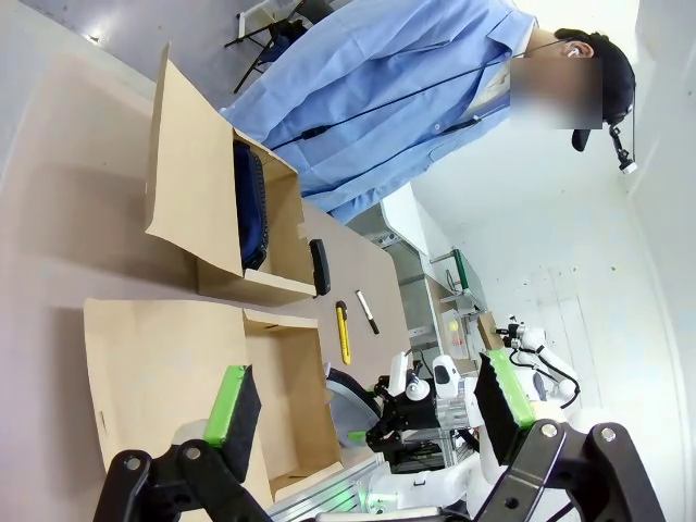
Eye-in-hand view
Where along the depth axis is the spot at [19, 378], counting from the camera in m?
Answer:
0.262m
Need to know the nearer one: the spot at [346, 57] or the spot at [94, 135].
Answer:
the spot at [94, 135]
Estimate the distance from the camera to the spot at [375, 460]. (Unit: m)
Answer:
1.114m
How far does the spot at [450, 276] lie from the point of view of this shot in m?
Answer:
2.459m
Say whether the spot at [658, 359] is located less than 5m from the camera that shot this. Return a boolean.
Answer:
true
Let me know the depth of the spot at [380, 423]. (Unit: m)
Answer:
0.648m
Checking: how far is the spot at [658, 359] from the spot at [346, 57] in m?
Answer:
3.245m
